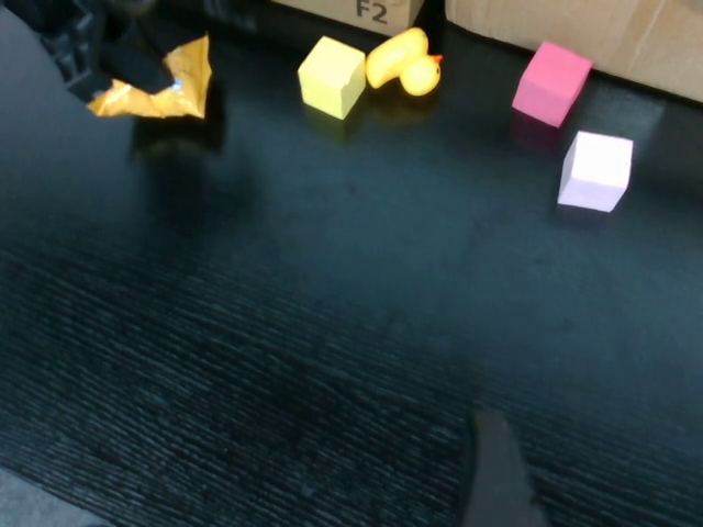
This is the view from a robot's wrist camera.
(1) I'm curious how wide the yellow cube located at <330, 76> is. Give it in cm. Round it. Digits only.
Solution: 5
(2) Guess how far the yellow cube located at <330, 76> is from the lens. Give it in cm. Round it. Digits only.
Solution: 49
